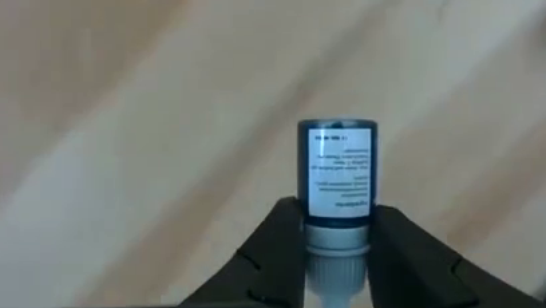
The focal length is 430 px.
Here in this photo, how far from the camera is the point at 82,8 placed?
0.427 feet

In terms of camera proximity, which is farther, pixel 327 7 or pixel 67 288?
pixel 67 288

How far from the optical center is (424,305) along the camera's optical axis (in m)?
0.065

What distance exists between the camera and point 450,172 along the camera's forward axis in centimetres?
17.9

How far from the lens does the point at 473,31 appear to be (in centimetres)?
15.3

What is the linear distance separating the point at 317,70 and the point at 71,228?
0.106 meters

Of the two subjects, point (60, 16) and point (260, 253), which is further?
point (60, 16)

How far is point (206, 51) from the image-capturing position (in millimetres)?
141

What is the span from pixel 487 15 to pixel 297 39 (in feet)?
0.232

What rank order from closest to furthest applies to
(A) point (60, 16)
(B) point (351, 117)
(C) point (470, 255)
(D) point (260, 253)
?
(D) point (260, 253) < (A) point (60, 16) < (B) point (351, 117) < (C) point (470, 255)

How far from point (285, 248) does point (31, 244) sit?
0.409ft

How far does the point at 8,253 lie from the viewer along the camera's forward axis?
0.534ft

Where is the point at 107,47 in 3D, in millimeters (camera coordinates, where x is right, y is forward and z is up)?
(-51, 136, 33)

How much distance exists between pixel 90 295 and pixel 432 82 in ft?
0.515

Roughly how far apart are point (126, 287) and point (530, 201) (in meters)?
0.182

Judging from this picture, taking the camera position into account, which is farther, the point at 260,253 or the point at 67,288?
the point at 67,288

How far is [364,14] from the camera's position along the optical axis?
144 millimetres

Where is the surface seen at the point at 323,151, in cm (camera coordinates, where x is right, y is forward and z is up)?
(1.1, 9.4, 0.0)

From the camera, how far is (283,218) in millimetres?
92

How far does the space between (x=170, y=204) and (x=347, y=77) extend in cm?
8.0

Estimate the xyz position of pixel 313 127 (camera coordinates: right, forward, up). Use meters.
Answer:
(0.009, 0.094, 0.006)

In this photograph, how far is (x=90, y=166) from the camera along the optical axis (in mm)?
153

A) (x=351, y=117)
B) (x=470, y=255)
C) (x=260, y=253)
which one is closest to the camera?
(x=260, y=253)
